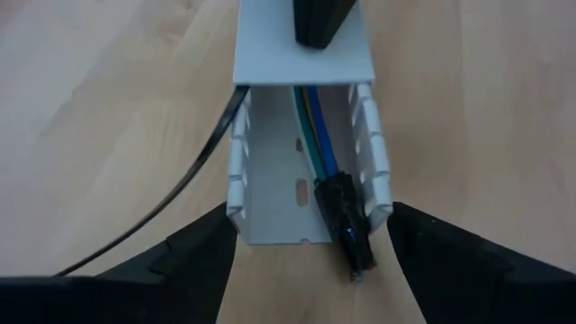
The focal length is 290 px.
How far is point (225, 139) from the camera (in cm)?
14.8
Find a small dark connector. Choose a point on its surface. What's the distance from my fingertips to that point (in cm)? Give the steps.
Where the fingertips would meet: pixel (316, 215), depth ~ 11.0 cm
Small dark connector: pixel (346, 221), depth ~ 11.0 cm
Forward = object depth - fingertip depth = 11.0 - 11.0 = 0.0 cm
Right of the fingertips ~ 1.2 cm
Down from the fingertips ~ 0.3 cm
Straight-line distance = sqrt(forward**2 + right**2 + down**2) = sqrt(0.0**2 + 1.2**2 + 0.3**2) = 1.2 cm
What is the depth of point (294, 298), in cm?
11.4
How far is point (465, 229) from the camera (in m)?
0.12
